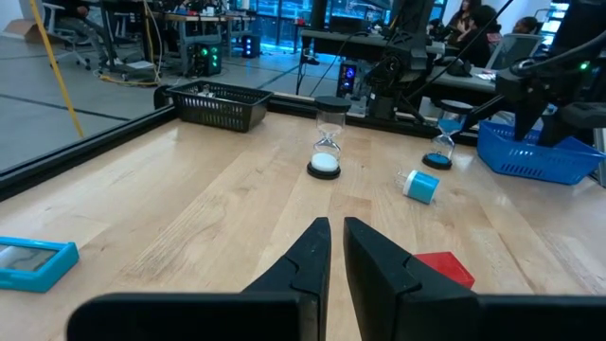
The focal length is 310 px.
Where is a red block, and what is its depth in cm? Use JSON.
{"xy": [442, 261], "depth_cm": 25.8}
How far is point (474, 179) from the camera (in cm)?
45.4
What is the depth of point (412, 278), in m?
0.06
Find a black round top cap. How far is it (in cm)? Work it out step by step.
Position in the image: (329, 103)
Endpoints: (315, 104), (350, 104)
Size in pixels = 350 − 315 = 35 px
True size ≈ 4.3 cm
Distance from the camera = focal length × true size ÷ size in pixels = 310 × 4.3 ÷ 35 = 38.1 cm
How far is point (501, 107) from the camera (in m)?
0.56
